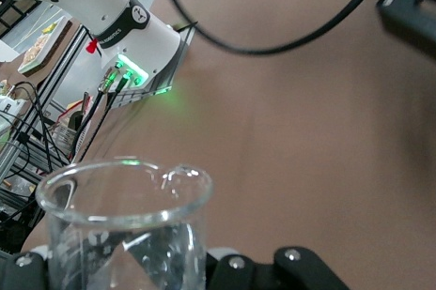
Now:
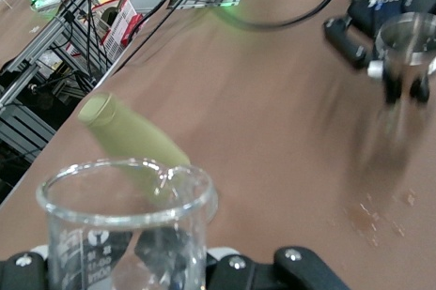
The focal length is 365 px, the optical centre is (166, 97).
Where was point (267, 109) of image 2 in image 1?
[220, 211]
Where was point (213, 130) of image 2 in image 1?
hidden
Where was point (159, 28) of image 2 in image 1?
[100, 133]
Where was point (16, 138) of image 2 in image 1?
out of view
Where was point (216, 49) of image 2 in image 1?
[157, 145]
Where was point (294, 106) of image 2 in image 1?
[249, 201]
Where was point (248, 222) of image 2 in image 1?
out of view
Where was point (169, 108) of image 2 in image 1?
hidden
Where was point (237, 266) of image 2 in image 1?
on the gripper
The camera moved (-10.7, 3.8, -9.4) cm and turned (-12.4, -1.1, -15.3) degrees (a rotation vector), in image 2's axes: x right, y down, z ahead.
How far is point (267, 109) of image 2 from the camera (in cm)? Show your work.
Same point in image 1: (220, 211)
Lens distortion: small
Without the rotation = (220, 211) rotated by (12.4, 1.1, 15.3) degrees = (204, 140)
Shift in x = 204 − 267 = -63 px
Pixels from centre = 204 − 166 = 38 px
Depth = (focal length × move right − pixels from centre × move ahead) ÷ shift = (365 × (-10.7) − 38 × (-9.4)) ÷ (-63) = (-3905.5 − (-357.2)) ÷ (-63) = -3548.3 ÷ (-63) = 56.3 cm
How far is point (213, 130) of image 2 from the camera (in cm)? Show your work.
Same point in image 1: hidden, so can't triangulate
Depth by eye ≈ 59.5 cm
